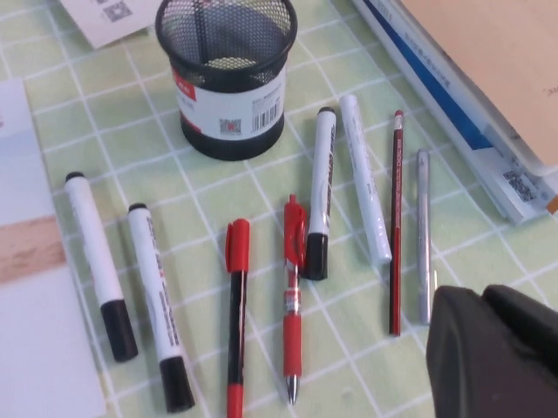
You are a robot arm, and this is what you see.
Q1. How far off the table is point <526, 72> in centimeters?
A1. About 4.5 cm.

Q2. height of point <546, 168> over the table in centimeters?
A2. About 4.0 cm.

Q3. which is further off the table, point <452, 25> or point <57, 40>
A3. Point <452, 25>.

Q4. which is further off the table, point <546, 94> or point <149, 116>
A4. Point <546, 94>.

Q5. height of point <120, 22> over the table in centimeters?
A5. About 1.7 cm.

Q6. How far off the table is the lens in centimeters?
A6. About 34.1 cm.

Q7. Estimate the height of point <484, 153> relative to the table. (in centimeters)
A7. About 1.7 cm.

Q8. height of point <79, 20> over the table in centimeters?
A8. About 1.7 cm.

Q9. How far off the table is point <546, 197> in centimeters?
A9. About 2.3 cm.

